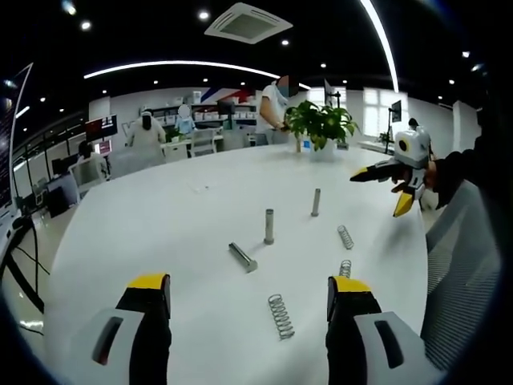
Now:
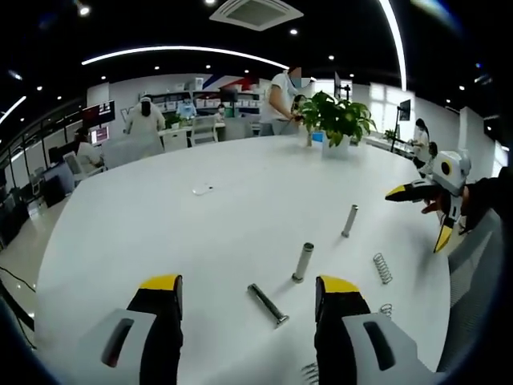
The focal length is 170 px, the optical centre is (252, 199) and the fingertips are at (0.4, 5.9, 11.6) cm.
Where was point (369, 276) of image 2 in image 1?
[334, 244]
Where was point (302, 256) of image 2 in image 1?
[267, 220]
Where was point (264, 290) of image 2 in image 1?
[240, 246]
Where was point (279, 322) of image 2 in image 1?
[249, 265]
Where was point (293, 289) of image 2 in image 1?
[264, 248]
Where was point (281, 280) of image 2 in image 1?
[255, 244]
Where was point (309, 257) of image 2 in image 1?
[272, 220]
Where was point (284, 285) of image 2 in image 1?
[257, 246]
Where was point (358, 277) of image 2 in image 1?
[325, 246]
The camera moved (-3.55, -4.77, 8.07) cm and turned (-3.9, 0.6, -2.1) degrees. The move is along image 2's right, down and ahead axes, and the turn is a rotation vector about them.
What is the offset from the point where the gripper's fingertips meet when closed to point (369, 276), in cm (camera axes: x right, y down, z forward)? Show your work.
In image 1: (334, 244)
Lens distortion: too large to triangulate
Estimated depth: about 17.8 cm
Right of the camera: about 16.4 cm
Down from the camera: about 10.7 cm
Offset = (right, down, depth) - fingertips = (16.4, 10.7, 17.8) - (0.4, 5.9, 11.6) = (16.0, 4.8, 6.2) cm
Is that point where the fingertips would close? no
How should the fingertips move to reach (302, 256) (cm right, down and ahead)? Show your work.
In image 1: (267, 220)
Lens distortion: too large to triangulate
Estimated depth: about 16.8 cm
Right of the camera: about 5.3 cm
Down from the camera: about 6.0 cm
Offset = (right, down, depth) - fingertips = (5.3, 6.0, 16.8) - (0.4, 5.9, 11.6) = (4.9, 0.1, 5.2) cm
Is that point where the fingertips would close? no
